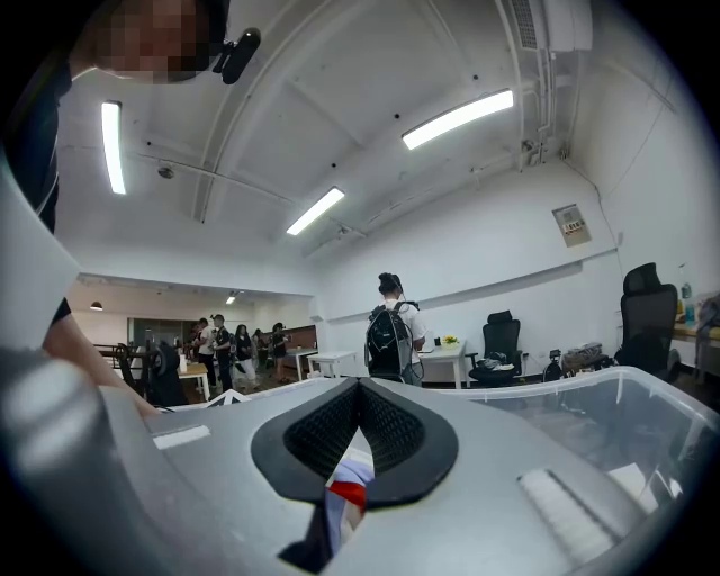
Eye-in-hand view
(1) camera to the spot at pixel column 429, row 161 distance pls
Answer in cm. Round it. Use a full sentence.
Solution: Measured from the camera, the spot at pixel column 429, row 161 is 201 cm away.
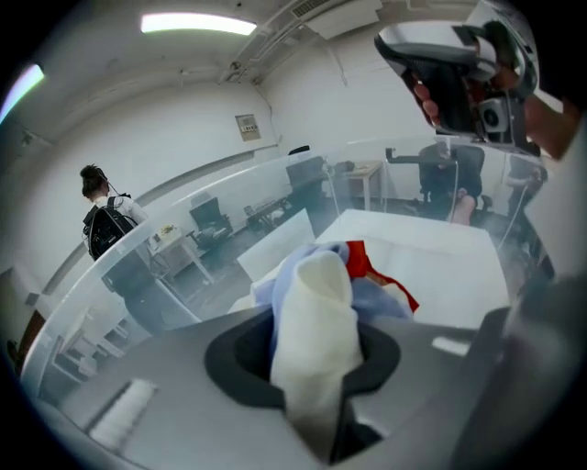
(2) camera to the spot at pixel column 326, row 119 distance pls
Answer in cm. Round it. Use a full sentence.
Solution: Measured from the camera, the spot at pixel column 326, row 119 is 198 cm away.
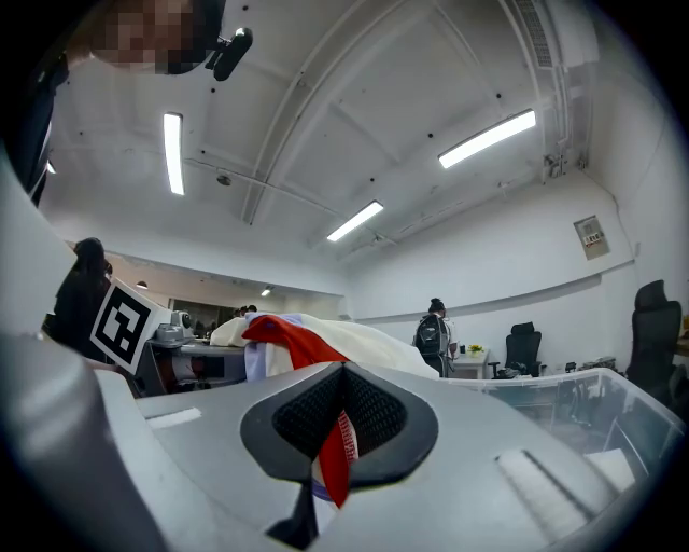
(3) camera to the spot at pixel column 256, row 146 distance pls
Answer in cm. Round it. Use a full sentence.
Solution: Measured from the camera, the spot at pixel column 256, row 146 is 174 cm away.
